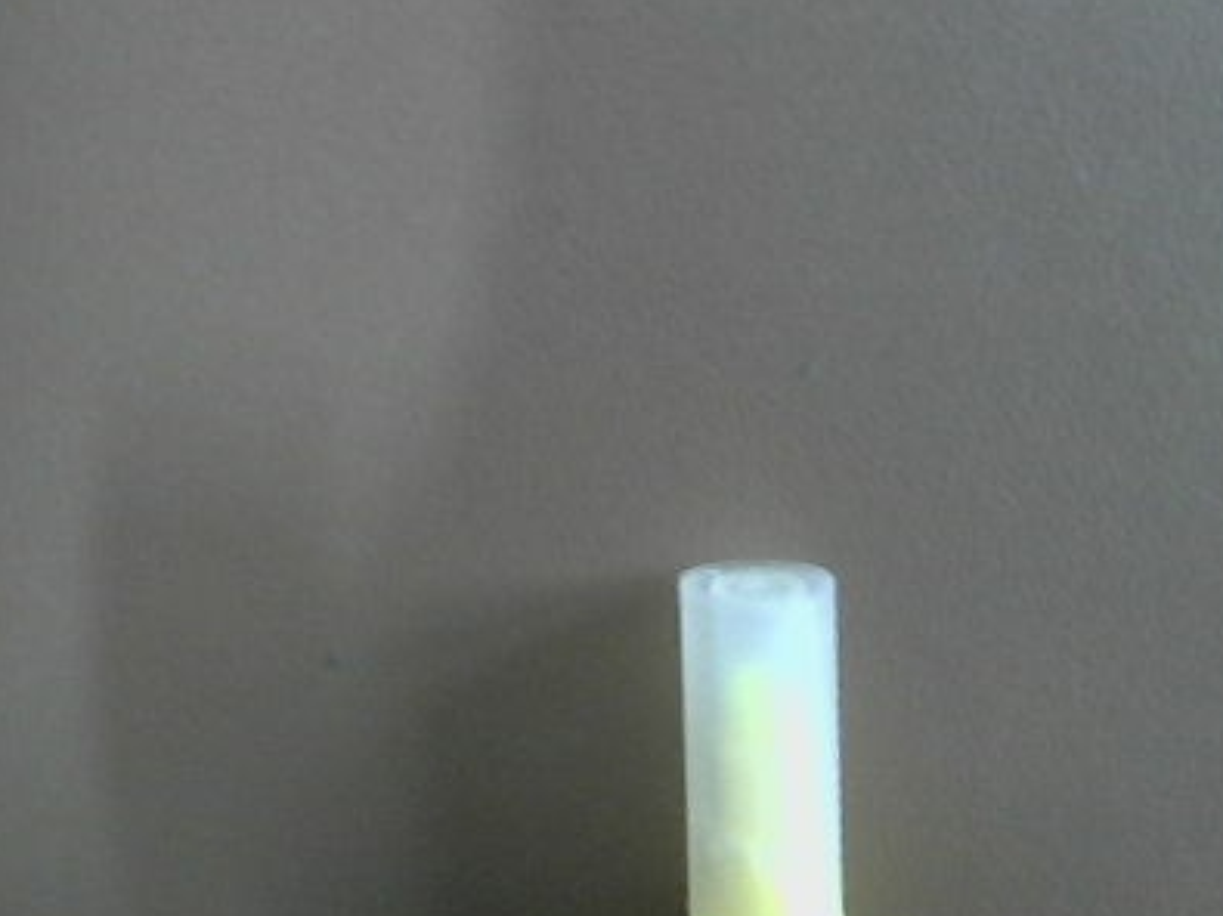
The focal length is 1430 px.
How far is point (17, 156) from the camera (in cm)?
15.3
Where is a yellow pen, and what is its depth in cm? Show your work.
Pixel: (763, 790)
Opposite edges: (685, 787), (840, 783)
Size in the image = √((840 − 685)² + (787 − 783)²) = 155 px
Real size ≈ 1.6 cm
Distance from the camera = focal length × real size ÷ size in the image = 1430 × 1.6 ÷ 155 = 14.8 cm
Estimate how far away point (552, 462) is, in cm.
15.2
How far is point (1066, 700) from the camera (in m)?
0.151
